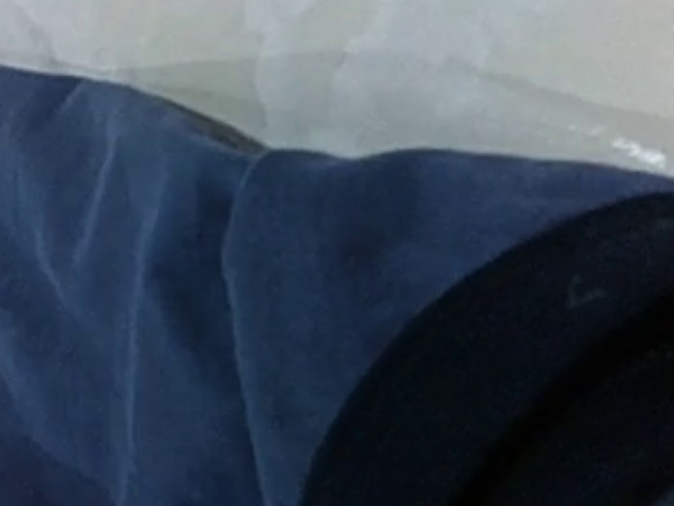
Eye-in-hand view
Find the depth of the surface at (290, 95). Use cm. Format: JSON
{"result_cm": 13.1}
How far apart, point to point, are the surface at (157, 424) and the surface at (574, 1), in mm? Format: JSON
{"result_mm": 96}
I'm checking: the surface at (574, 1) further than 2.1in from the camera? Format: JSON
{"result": true}
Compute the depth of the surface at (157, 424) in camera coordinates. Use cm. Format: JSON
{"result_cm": 13.2}
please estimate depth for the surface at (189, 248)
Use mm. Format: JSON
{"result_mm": 130}
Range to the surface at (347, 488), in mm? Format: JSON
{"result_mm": 96}
